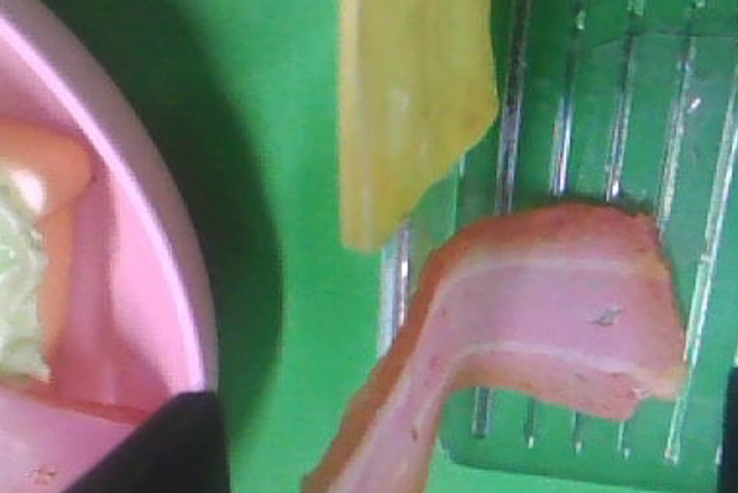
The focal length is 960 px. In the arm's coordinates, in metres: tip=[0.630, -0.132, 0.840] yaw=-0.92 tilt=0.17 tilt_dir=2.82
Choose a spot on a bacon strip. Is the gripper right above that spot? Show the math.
Bacon strip: at (547, 304)
Spot straight below the gripper: (507, 156)
Error right in the picture ~ 0.010 m
Error up in the picture ~ -0.031 m
Picture right, in the arm's axes = (cos(yaw), sin(yaw)) = (cos(-0.92), sin(-0.92)) = (0.606, -0.796)
Picture up, in the arm's axes = (-sin(yaw), cos(yaw)) = (0.796, 0.606)
Move = error right * picture right + error up * picture up = 0.010 * (0.606, -0.796) + (-0.031) * (0.796, 0.606) = (-0.019, -0.027) m
Goal = tip + move = (0.630, -0.132) + (-0.019, -0.027) = (0.611, -0.159) m
Length of the move = sqrt((-0.019)**2 + (-0.027)**2) = 0.033 m
Lined up (within 0.02 m)? 0.033 >= 0.02, so no
